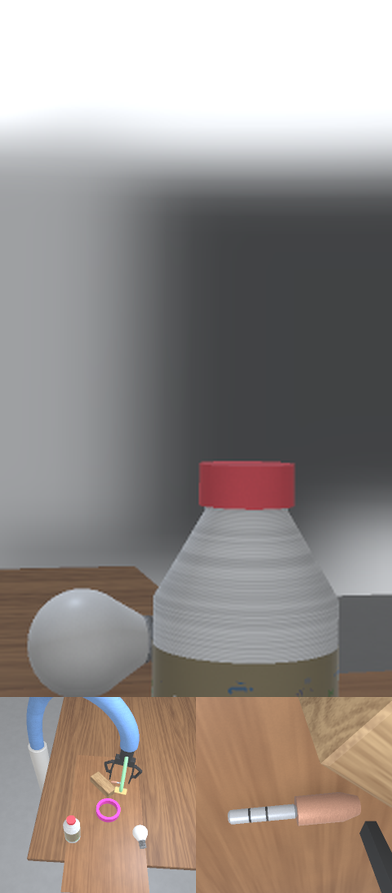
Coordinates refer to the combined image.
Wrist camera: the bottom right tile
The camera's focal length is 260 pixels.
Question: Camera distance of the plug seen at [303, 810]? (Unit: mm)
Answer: Roughly 109 mm

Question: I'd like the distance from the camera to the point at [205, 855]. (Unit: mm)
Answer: Roughly 144 mm

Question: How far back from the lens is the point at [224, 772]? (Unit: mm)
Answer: Roughly 101 mm

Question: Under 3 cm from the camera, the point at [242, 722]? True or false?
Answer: False

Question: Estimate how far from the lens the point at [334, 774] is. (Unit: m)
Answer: Roughly 0.111 m

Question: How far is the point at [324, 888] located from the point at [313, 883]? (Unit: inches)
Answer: Roughly 0.5 in

